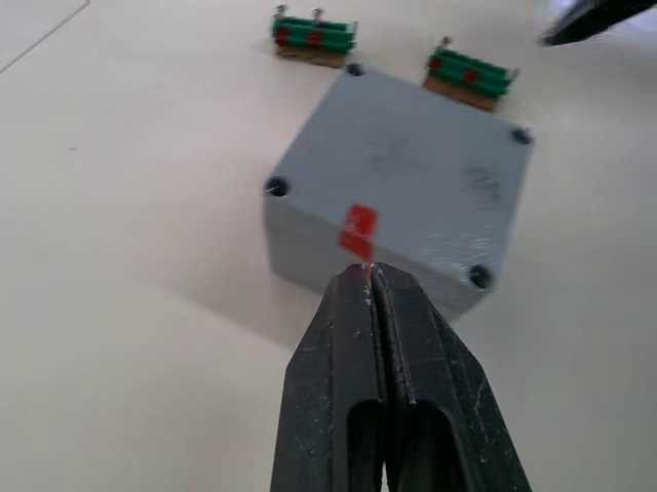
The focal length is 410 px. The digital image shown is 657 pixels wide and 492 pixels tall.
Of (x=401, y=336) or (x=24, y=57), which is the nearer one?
(x=401, y=336)

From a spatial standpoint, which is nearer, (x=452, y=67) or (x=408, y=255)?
(x=408, y=255)

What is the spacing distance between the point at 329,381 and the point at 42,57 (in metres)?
0.244

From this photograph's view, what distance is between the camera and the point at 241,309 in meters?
0.158

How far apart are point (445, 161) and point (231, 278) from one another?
93 millimetres

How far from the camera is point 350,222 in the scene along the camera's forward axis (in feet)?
0.391

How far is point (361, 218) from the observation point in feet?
0.395

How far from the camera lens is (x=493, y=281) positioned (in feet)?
0.380

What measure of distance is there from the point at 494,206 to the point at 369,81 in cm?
6.5

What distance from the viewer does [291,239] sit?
0.451 feet

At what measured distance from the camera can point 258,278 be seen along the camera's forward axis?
0.164m

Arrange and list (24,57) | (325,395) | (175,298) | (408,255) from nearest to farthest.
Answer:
(325,395)
(408,255)
(175,298)
(24,57)

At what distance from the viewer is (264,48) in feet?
0.763

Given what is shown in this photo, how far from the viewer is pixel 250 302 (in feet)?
0.523

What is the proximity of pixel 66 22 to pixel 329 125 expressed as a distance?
0.193m

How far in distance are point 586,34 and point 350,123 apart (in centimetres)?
12.5

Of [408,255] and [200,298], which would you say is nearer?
[408,255]

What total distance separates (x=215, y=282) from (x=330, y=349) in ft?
0.343

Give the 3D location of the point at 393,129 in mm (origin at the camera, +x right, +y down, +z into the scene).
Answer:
(22, -39, 141)

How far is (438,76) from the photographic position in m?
0.227

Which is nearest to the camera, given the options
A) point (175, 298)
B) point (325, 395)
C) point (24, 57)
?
point (325, 395)

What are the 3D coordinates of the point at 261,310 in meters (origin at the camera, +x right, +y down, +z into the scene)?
(-0.027, 0.027, 0.159)

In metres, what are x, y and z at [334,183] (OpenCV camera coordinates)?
(0.001, -0.018, 0.125)
